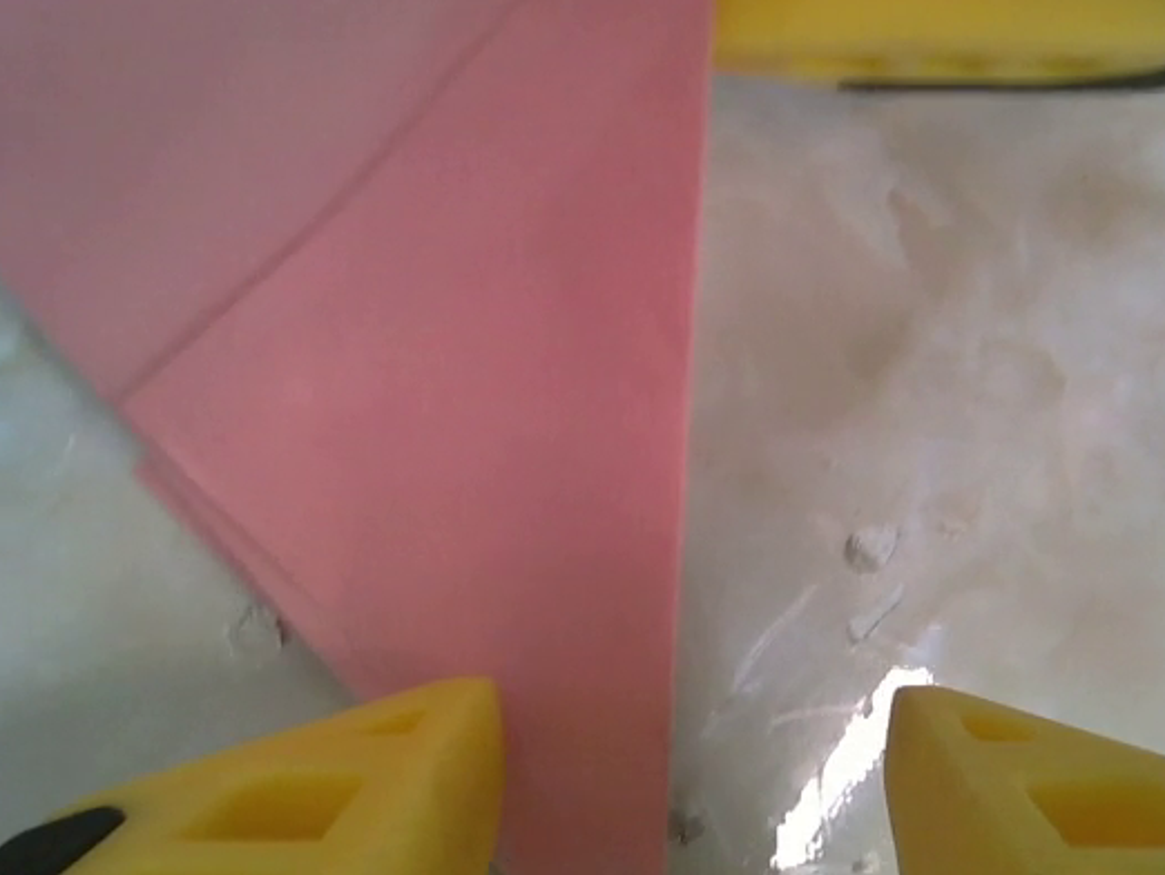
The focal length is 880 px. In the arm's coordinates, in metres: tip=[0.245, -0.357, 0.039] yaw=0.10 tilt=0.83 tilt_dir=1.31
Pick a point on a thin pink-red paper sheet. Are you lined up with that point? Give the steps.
Thin pink-red paper sheet: pixel (349, 128)
Going straight down, the gripper lands at: (631, 717)
Gap right in the picture ≈ -0.044 m
Gap up in the picture ≈ 0.077 m
Picture right, in the arm's axes = (cos(yaw), sin(yaw)) = (cos(0.10), sin(0.10)) = (0.995, 0.100)
Picture up, in the arm's axes = (-sin(yaw), cos(yaw)) = (-0.100, 0.995)
Move = gap right × picture right + gap up × picture up = -0.044 × (0.995, 0.100) + 0.077 × (-0.100, 0.995) = (-0.051, 0.072) m
Goal = tip + move = (0.245, -0.357) + (-0.051, 0.072) = (0.194, -0.285) m
Length of the move = √((-0.051)² + 0.072²) = 0.088 m
Lined up (within 0.02 m)? 0.088 ≥ 0.02, so no
